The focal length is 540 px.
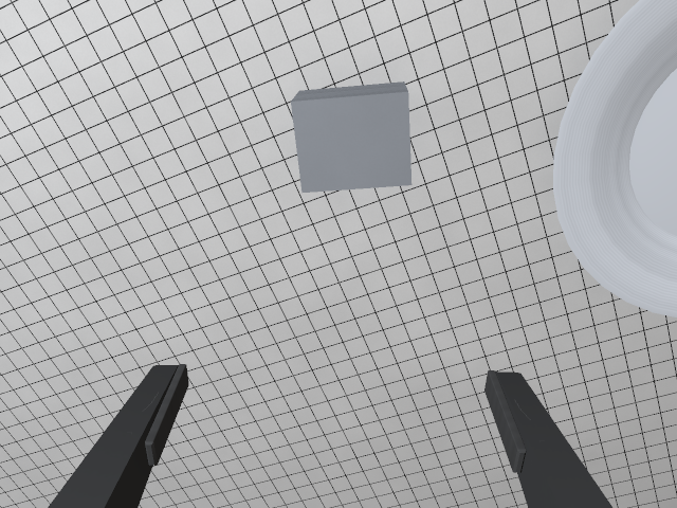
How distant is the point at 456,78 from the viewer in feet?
0.923

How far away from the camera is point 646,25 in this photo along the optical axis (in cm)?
25.4

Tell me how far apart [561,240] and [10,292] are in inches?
13.55

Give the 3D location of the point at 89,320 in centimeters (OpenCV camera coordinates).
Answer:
(-16.3, 4.3, 35.7)

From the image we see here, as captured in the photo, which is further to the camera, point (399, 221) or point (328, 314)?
point (328, 314)

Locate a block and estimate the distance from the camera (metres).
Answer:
(352, 137), 0.262 metres

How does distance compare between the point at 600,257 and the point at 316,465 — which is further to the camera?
the point at 316,465

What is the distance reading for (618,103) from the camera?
0.893 ft

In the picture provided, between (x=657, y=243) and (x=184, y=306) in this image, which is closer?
(x=657, y=243)

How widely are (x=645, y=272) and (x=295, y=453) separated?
0.261 metres

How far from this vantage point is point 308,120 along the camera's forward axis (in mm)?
260

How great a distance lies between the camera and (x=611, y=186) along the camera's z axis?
292 millimetres

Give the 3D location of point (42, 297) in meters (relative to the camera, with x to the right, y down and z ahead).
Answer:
(-0.191, 0.028, 0.351)

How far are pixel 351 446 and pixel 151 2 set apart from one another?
1.007ft

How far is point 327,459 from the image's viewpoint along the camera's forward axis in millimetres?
398

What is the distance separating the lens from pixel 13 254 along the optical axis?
33.9 centimetres

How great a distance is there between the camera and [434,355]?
354 millimetres

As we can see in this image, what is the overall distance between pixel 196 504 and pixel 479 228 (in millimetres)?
305
